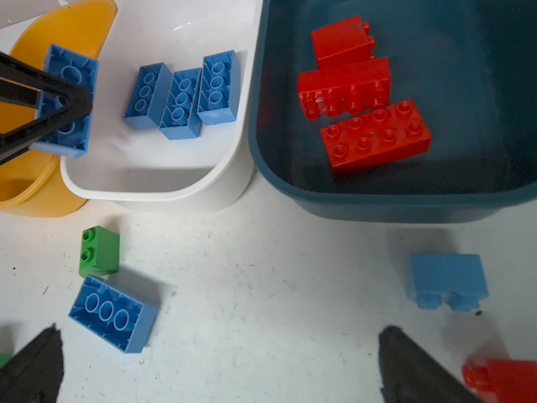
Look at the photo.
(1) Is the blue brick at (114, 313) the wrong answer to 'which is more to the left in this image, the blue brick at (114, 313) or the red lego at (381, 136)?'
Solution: no
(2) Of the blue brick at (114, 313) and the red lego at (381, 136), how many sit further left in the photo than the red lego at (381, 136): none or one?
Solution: one
